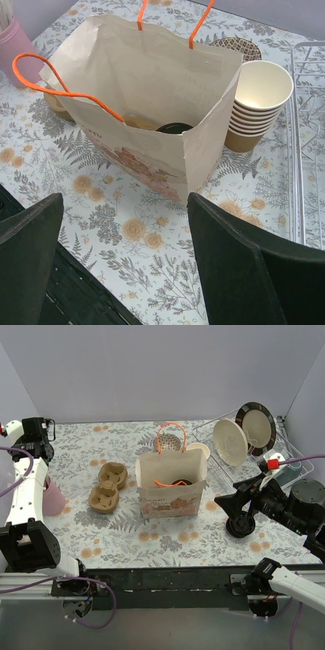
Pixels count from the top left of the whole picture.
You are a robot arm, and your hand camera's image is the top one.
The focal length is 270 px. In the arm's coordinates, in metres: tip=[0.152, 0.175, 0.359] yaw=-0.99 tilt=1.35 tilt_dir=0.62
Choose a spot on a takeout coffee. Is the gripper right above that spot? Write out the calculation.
Takeout coffee: at (174, 127)
Where the gripper would land: (167, 269)
Offset right in the image ≈ 0.033 m
Offset up in the image ≈ 0.200 m
Image right, in the arm's axes = (cos(yaw), sin(yaw)) = (cos(-0.99), sin(-0.99)) = (0.549, -0.836)
Image up, in the arm's axes = (-sin(yaw), cos(yaw)) = (0.836, 0.549)
Move = offset right · image right + offset up · image up = 0.033 · (0.549, -0.836) + 0.200 · (0.836, 0.549) = (0.185, 0.082) m
Goal = tip + move = (0.152, 0.175) + (0.185, 0.082) = (0.337, 0.257) m
Distance to move = √(0.185² + 0.082²) = 0.202 m
Lined up (within 0.02 m)? 0.202 ≥ 0.02, so no
